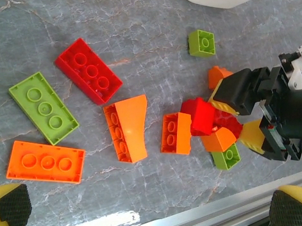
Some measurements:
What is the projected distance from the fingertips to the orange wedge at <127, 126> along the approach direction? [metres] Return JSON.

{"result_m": 0.150}

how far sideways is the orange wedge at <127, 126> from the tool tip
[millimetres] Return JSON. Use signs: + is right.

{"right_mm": -23}

